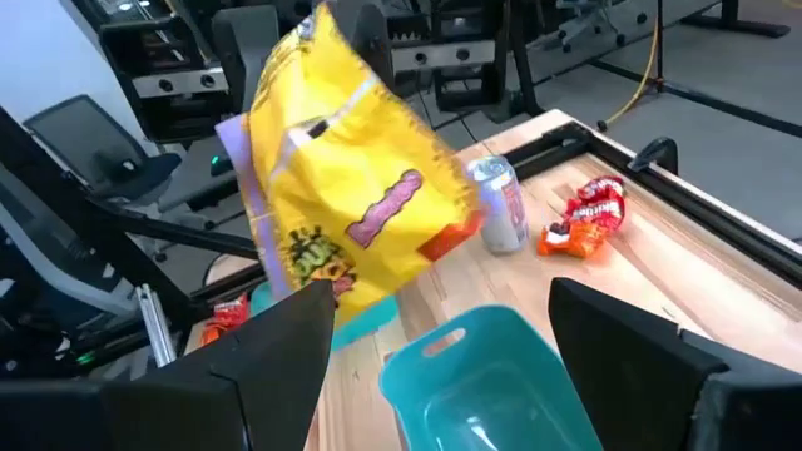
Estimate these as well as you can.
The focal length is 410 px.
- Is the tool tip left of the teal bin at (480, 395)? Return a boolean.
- True
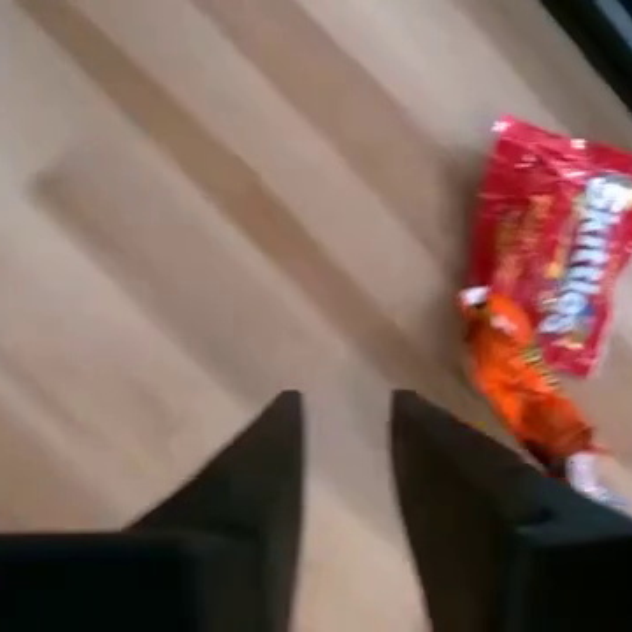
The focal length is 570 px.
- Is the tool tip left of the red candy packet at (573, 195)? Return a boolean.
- True
